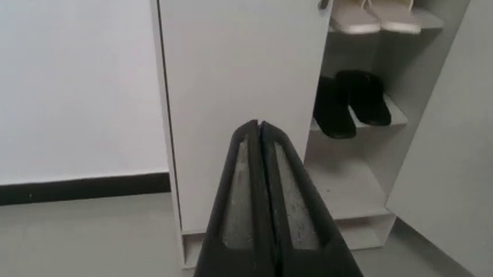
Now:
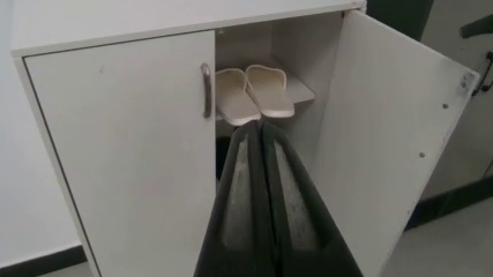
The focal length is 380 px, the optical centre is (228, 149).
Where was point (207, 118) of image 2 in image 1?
[322, 10]
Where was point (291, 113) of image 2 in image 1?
[417, 30]
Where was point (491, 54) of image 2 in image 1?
out of view
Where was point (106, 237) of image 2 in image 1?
[194, 135]
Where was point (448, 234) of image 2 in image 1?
out of view
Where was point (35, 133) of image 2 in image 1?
[139, 38]
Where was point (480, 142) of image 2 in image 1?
out of view
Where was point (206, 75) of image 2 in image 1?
out of view
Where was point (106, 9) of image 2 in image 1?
out of view
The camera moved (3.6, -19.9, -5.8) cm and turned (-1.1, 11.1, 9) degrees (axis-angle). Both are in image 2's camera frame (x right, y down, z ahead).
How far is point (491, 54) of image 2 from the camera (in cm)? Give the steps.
In image 1: out of view, so can't triangulate
Depth by eye: about 93.5 cm
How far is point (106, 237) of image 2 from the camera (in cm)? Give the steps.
In image 1: (194, 135)
Lens distortion: small
Corrected for the turn = (194, 135) rotated by (1.1, -11.1, -9) degrees = (115, 139)
Parallax in y = 139 - 237 = -98 px
Pixels from centre = 139 - 149 = -10 px
Depth = (focal length * move down - pixels from centre * move ahead) / parallax = (380 * (-19.9) - (-10) * (-5.8)) / (-98) = (-7562 - 58) / (-98) = -7620 / (-98) = 77.8 cm
